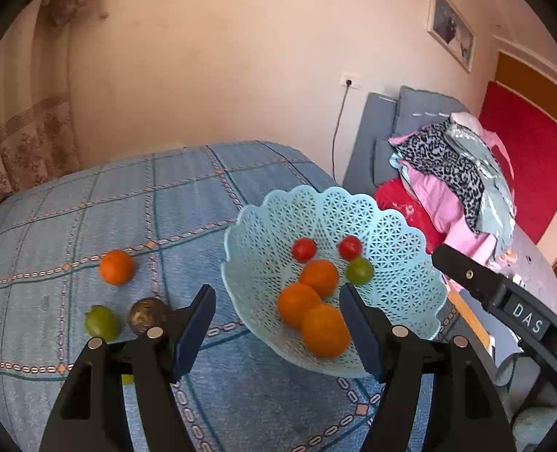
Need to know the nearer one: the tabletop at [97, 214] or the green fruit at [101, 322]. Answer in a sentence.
The green fruit is nearer.

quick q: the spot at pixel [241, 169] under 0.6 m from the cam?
Yes

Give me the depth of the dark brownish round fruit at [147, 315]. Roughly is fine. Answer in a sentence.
The depth is 0.16 m.

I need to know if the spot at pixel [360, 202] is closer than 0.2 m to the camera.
No

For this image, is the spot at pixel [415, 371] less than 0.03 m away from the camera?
No

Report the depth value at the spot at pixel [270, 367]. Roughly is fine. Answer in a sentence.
It's about 0.16 m away.

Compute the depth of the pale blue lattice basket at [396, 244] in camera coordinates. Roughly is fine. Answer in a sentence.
I'd estimate 0.24 m.

